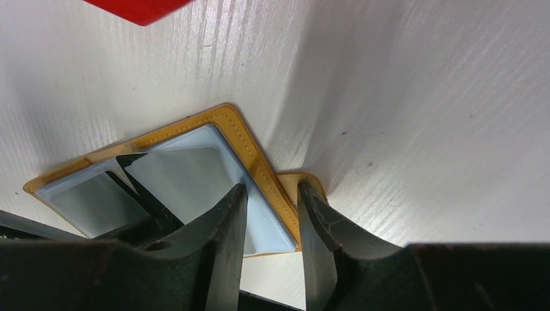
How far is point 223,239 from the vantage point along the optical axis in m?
0.084

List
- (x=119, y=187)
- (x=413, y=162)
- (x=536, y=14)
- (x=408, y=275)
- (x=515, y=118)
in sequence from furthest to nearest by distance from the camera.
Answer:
1. (x=119, y=187)
2. (x=413, y=162)
3. (x=515, y=118)
4. (x=536, y=14)
5. (x=408, y=275)

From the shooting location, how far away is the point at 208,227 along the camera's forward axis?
0.290ft

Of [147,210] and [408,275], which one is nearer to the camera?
[408,275]

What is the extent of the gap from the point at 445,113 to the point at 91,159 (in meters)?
0.181

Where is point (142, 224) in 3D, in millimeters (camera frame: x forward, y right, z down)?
(175, -79, 41)

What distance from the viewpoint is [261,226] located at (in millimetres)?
173

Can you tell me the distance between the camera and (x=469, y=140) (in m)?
0.119

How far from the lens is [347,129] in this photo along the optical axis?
0.416 ft

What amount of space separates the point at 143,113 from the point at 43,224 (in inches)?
6.57

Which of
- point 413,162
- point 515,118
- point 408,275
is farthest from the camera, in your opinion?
point 413,162

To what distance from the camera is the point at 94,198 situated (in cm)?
18.3

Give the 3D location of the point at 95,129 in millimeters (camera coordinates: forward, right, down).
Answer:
(156, -95, -14)

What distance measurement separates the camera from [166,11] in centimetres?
7.6

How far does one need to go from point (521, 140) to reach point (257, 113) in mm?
105

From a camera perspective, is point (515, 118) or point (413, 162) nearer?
point (515, 118)

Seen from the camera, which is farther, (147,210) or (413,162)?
(147,210)

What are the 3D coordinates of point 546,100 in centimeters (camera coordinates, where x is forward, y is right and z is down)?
(10.5, 9.6, -1.9)

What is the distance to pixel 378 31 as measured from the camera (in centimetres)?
10.1

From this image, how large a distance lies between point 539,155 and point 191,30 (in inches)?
5.72

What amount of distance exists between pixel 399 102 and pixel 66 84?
0.495 feet

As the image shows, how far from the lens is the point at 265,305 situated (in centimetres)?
24.9

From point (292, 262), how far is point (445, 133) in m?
0.127
